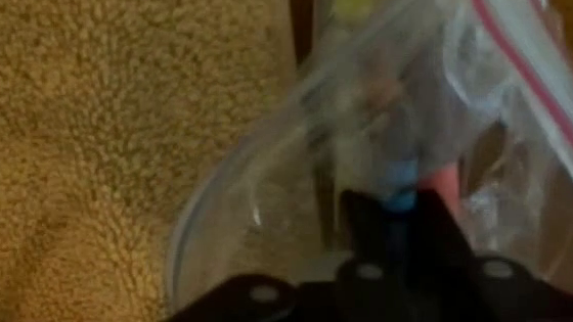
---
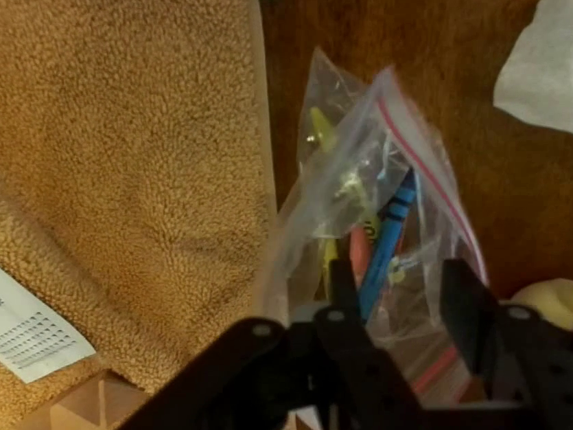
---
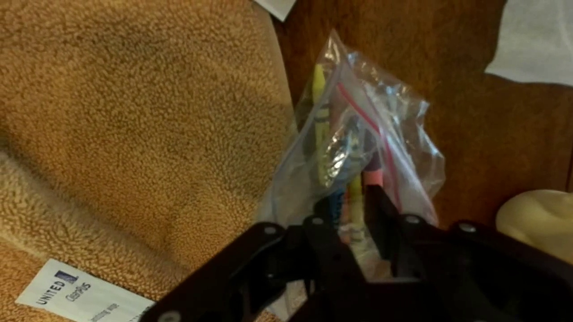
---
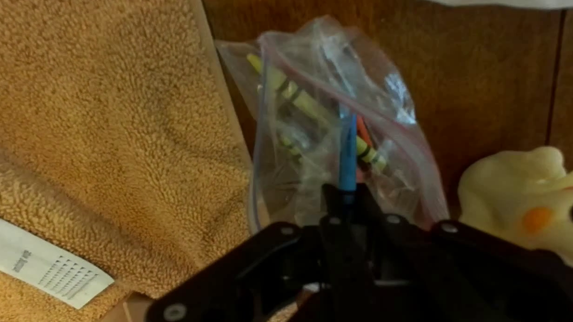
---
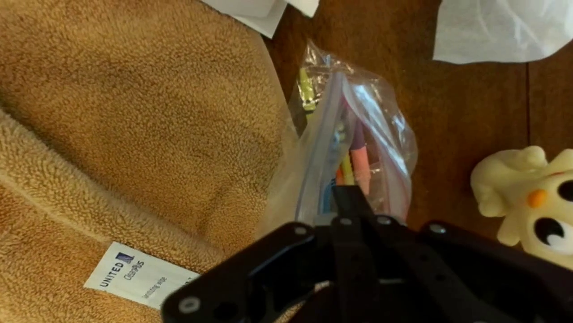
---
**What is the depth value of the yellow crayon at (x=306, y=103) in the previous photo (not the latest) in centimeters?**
15.9 cm.

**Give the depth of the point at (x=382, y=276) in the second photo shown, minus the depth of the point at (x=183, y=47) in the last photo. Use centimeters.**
3.3 cm.

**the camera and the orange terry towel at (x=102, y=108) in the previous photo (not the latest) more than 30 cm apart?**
Nope.

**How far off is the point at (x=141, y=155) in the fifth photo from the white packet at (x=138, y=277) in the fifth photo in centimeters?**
8.0 cm.

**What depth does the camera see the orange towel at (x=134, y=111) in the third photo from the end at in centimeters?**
15.6 cm.

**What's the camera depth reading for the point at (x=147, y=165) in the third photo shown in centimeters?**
16.6 cm.

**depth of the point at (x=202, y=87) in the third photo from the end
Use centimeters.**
15.5 cm.

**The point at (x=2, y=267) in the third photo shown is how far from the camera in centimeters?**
17.6 cm.

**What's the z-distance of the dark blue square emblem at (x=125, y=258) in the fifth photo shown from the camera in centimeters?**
20.3 cm.

